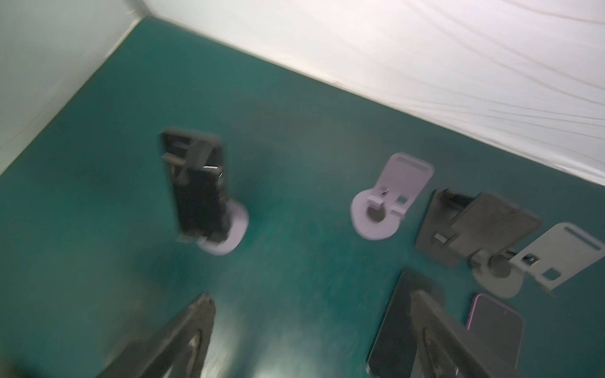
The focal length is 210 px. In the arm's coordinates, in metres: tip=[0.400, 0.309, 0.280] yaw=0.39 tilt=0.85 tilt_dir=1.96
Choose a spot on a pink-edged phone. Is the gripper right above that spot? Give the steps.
Pink-edged phone: pixel (494, 322)
Where the gripper would land: (303, 287)
Error right in the image ≈ 0.298 m
Error up in the image ≈ -0.043 m
Image right, in the arm's axes = (cos(yaw), sin(yaw)) = (cos(0.39), sin(0.39)) = (0.925, 0.380)
Image up, in the arm's axes = (-sin(yaw), cos(yaw)) = (-0.380, 0.925)
Move = error right × image right + error up × image up = 0.298 × (0.925, 0.380) + (-0.043) × (-0.380, 0.925) = (0.292, 0.073) m
Goal = tip + move = (0.400, 0.309) + (0.292, 0.073) = (0.692, 0.382) m
Length of the move = √(0.292² + 0.073²) = 0.301 m
Lined up (within 0.02 m)? 0.301 ≥ 0.02, so no
